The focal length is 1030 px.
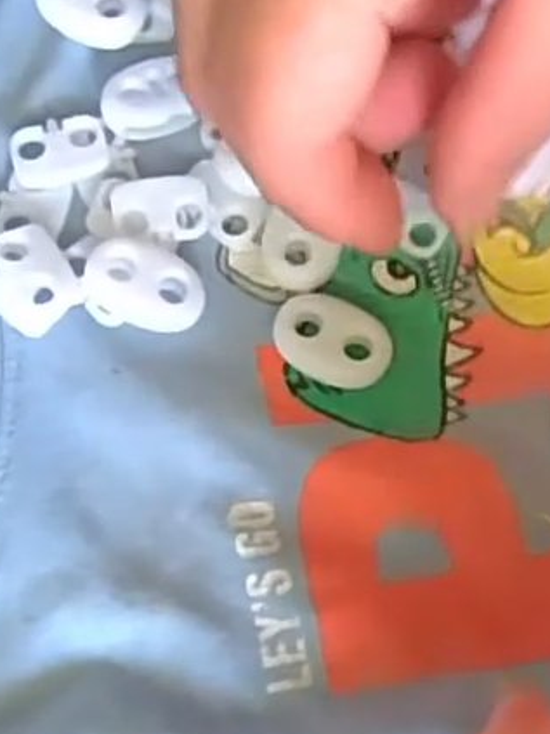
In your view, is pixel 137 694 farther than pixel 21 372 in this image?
No

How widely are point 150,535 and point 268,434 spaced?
28mm

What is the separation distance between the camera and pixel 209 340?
0.198m

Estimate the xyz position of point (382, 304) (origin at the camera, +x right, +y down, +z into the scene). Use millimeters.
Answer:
(20, -11, 199)

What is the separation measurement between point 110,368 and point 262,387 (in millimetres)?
28

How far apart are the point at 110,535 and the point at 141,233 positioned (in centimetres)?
5.8

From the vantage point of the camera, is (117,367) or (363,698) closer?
(363,698)

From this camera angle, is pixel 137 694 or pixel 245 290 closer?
pixel 137 694

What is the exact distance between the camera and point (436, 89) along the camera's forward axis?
0.597ft

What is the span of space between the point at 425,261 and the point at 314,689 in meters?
0.083

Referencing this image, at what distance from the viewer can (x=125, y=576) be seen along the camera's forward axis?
0.179 meters

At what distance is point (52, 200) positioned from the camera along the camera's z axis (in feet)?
0.669

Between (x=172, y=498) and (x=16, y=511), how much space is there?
0.028m

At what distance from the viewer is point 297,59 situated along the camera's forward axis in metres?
0.146

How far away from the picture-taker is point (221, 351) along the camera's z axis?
19.7cm

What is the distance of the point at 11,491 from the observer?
0.607 feet

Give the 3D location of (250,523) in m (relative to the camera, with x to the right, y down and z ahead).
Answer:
(-0.004, 0.028, 0.184)

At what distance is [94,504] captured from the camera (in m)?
0.185

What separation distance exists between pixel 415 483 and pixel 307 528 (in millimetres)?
21

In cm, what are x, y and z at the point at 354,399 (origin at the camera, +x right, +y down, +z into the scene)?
(1.5, 0.6, 19.1)

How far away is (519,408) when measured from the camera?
19.2 centimetres
